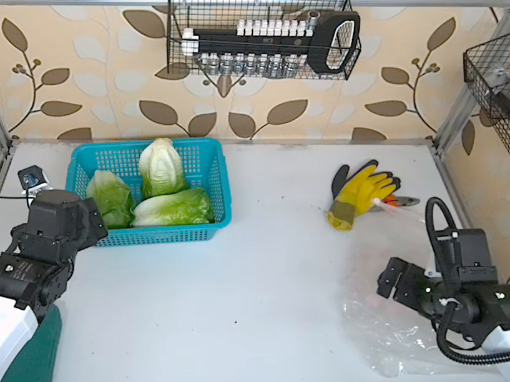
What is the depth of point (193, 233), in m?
0.977
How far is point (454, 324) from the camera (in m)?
0.705
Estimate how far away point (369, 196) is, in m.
1.080
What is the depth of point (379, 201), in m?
1.066
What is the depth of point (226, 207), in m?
0.971
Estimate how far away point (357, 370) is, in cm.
84.2
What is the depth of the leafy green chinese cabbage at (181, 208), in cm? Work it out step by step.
Edge pixels: (151, 213), (211, 204)
Real span ~ 12.9 cm
Apparent span = sqrt((211 - 151)**2 + (213 - 204)**2) = 61 px
Focal length ~ 460 px
Distance = focal length * real span / apparent span = 460 * 12.9 / 61 = 97.3 cm
